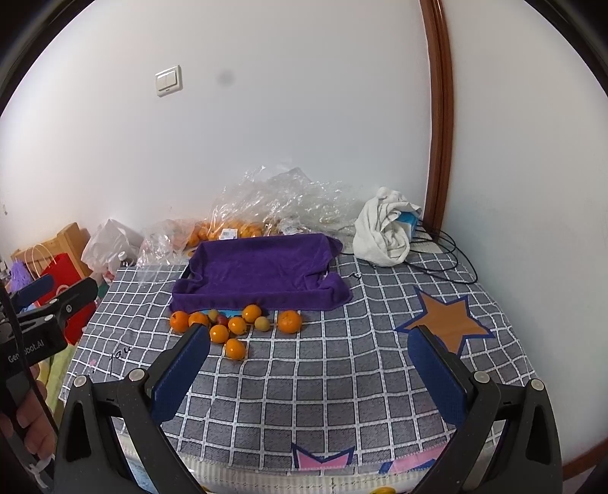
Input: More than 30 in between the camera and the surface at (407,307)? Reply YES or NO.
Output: NO.
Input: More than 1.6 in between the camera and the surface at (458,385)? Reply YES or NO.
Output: YES.
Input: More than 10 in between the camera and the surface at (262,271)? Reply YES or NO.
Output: YES.
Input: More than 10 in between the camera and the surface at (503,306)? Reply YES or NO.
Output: YES.
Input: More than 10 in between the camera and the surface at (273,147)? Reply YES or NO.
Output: YES.
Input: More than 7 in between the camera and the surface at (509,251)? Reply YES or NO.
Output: YES.
